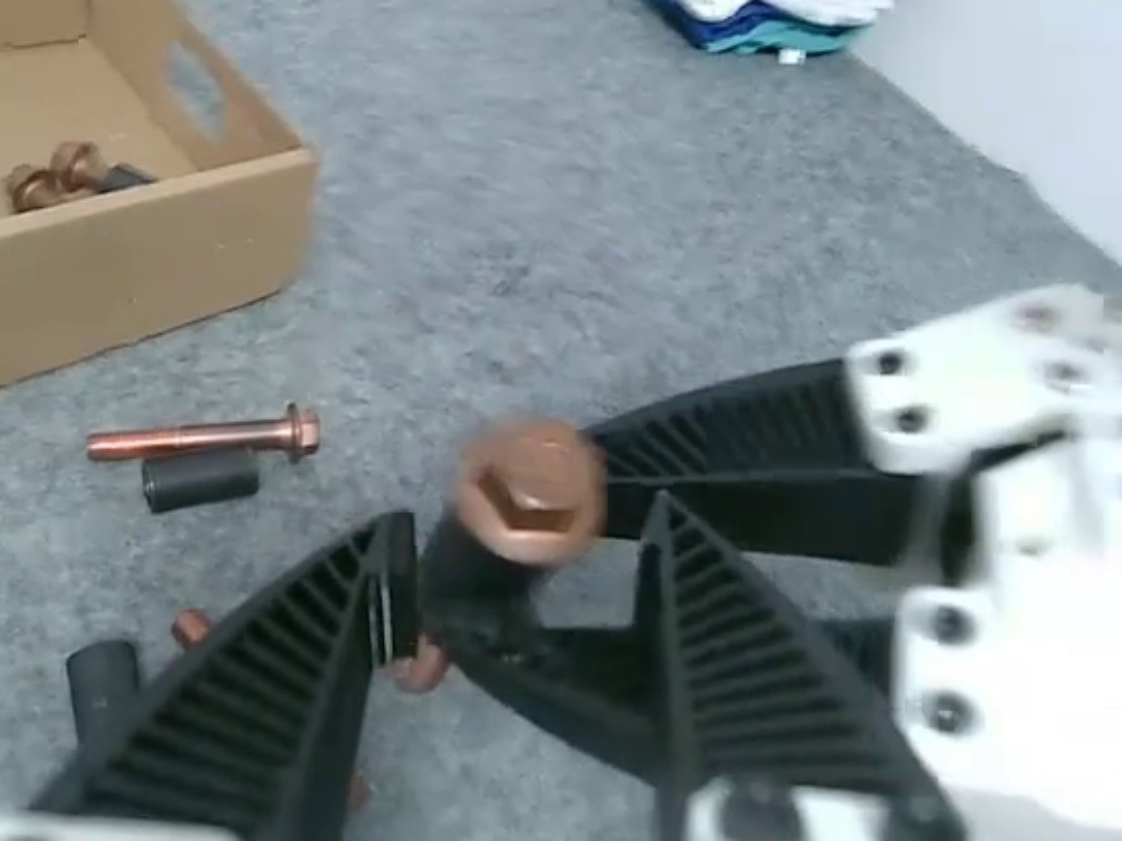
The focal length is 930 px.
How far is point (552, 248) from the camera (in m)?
0.446
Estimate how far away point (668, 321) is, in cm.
43.5
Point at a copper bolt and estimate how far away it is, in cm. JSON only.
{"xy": [532, 474], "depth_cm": 12.5}
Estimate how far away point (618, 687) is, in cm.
12.7
